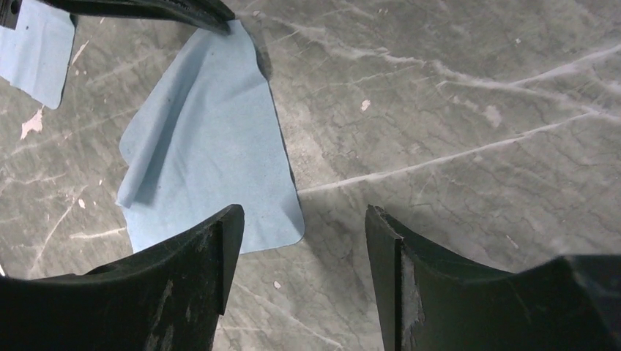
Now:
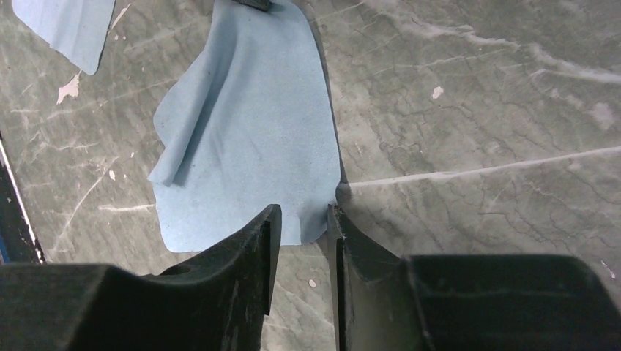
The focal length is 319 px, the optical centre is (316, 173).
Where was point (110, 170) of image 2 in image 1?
[79, 198]
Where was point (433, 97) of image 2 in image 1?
[362, 109]
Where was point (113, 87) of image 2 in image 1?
[77, 119]
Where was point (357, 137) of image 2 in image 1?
[302, 148]
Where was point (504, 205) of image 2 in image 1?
[429, 196]
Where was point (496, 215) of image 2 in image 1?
[423, 206]
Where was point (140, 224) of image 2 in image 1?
[112, 248]
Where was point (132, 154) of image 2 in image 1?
[100, 182]
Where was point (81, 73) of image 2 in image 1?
[44, 108]
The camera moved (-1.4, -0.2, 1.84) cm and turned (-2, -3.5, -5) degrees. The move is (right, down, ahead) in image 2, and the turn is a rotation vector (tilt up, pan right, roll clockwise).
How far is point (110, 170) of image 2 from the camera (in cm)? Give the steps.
Match in image 1: (79, 198)
Lens distortion: small
With the camera's turn undone = (79, 198) rotated by (2, 3.5, 5) degrees = (107, 167)
Parallax in x = 107 − 110 = -3 px, too small to triangulate
Depth ≈ 23.3 cm
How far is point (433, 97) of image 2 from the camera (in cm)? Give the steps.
Match in image 1: (362, 109)
Lens distortion: small
With the camera's turn undone = (362, 109) rotated by (2, 3.5, 5) degrees = (389, 102)
Parallax in x = 389 − 433 = -44 px
Pixels from centre = 389 − 316 = 73 px
Depth = (focal length × move right − pixels from centre × move ahead) ÷ parallax = (319 × (-1.4) − 73 × 1.84) ÷ (-44) = (-446.6 − 134.32) ÷ (-44) = -580.92 ÷ (-44) = 13.2 cm
